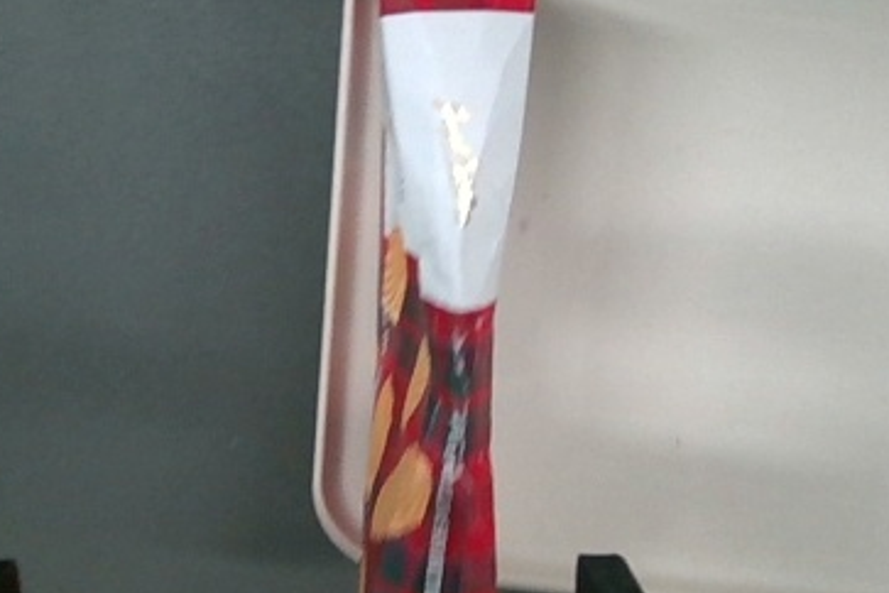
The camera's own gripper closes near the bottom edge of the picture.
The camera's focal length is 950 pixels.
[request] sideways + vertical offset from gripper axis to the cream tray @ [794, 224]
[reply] 16.4 cm to the right, then 3.7 cm up
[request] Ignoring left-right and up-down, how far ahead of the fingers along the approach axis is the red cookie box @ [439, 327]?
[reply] 8.4 cm
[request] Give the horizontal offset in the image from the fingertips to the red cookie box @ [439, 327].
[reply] 3.2 cm to the right
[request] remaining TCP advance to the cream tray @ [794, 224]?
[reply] 17.4 cm
